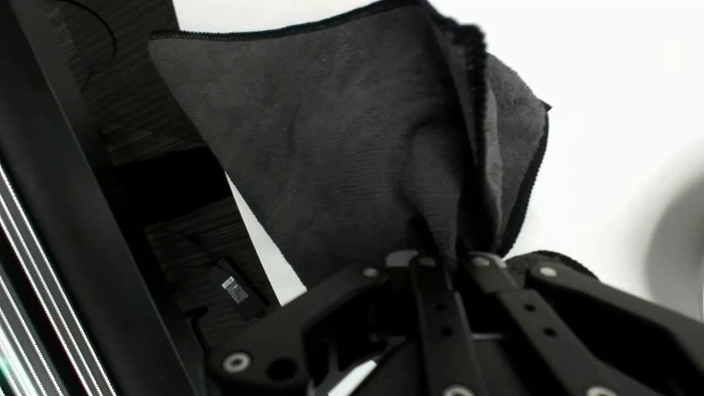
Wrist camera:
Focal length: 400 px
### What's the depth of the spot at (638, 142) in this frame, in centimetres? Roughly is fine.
23 centimetres.

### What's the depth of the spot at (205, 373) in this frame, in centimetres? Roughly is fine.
8 centimetres.

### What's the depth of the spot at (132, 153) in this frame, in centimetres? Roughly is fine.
132 centimetres.

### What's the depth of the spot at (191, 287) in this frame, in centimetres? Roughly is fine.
144 centimetres.

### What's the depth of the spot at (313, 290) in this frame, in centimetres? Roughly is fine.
11 centimetres.

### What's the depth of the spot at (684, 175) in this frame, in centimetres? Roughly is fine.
23 centimetres.

